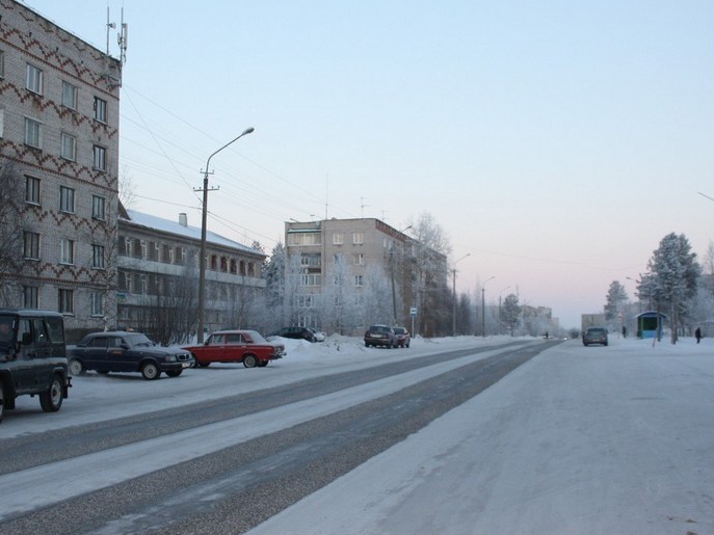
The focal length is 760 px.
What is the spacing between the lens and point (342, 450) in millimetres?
10888

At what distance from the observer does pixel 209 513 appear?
23.3ft

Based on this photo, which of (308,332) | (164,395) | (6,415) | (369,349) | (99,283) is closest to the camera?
(6,415)

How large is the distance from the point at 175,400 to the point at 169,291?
2679 centimetres

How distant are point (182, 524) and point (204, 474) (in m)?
2.34

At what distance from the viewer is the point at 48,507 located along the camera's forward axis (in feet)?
24.0

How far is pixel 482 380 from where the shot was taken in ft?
79.8

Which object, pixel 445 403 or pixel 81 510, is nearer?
pixel 81 510

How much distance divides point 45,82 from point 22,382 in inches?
1236

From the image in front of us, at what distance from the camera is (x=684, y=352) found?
40186mm

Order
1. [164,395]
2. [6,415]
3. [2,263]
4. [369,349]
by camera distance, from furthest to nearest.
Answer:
[369,349], [2,263], [164,395], [6,415]

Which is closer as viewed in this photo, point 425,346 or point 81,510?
point 81,510

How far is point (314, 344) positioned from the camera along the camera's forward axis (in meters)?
48.0

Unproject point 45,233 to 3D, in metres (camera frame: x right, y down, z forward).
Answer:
(-17.22, -1.89, 41.61)

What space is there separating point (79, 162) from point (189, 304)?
10.5 metres

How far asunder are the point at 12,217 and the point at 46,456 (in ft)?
84.4

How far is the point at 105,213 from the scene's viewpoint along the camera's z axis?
154 ft

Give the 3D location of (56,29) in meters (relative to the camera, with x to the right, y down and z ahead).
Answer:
(-16.84, -13.34, 42.21)

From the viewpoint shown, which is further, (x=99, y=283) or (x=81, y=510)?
(x=99, y=283)

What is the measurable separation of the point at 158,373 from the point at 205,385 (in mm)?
3562

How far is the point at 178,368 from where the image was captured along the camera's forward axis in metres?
26.8

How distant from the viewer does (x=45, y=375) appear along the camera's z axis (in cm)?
1546

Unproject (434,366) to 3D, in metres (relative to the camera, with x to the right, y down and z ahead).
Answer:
(3.33, 4.21, 32.37)
